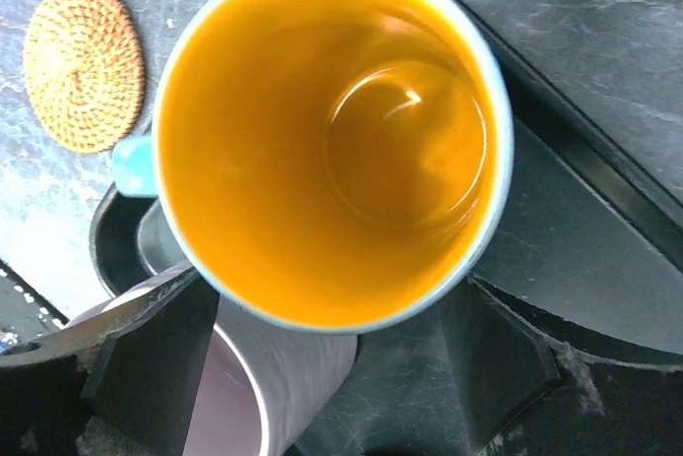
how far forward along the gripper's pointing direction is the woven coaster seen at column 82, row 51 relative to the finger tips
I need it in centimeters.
15.8cm
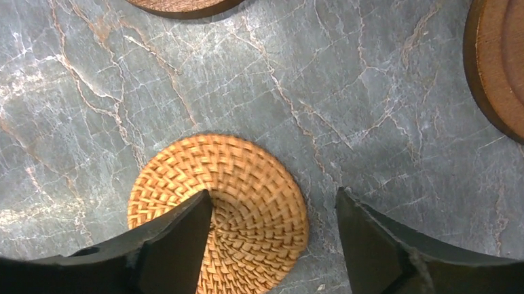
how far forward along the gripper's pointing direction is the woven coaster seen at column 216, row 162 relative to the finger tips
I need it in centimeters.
1.4cm
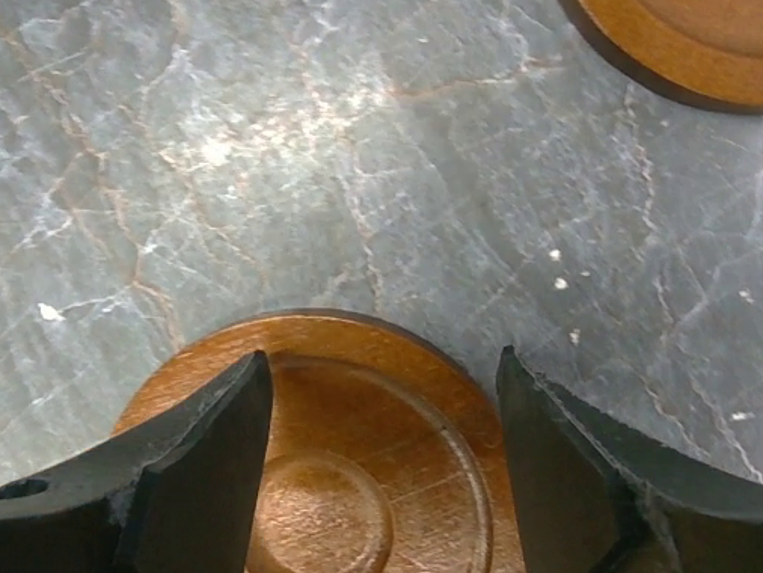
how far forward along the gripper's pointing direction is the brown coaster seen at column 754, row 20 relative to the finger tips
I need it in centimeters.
5.6cm
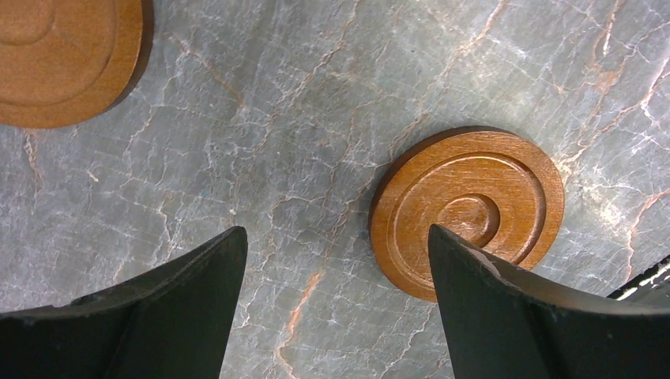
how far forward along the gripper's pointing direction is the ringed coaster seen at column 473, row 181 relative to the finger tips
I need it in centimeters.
3.7cm
